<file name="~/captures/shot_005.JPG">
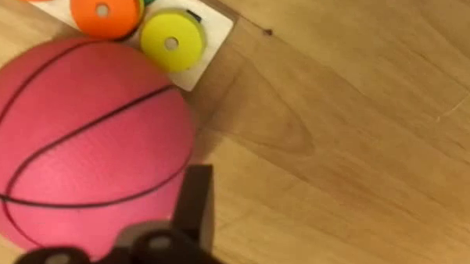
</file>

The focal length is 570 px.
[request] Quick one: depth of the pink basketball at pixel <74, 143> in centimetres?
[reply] 26.4 cm
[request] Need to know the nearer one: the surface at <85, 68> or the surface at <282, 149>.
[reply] the surface at <85, 68>
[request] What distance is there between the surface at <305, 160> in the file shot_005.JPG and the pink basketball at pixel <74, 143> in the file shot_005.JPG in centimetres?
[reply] 17.7 cm
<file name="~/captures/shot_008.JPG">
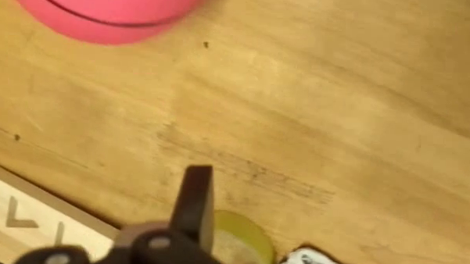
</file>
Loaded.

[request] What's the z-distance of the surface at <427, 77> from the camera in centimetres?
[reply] 35.0 cm
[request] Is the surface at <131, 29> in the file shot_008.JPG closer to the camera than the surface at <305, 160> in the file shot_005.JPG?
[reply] yes
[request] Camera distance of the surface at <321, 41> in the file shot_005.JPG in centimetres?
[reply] 35.2 cm
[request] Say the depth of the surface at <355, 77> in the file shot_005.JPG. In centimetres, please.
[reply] 36.2 cm
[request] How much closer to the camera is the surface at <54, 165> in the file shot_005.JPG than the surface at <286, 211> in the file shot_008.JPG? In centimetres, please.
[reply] 16.7 cm
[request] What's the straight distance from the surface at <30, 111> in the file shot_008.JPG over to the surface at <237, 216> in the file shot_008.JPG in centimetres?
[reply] 18.5 cm
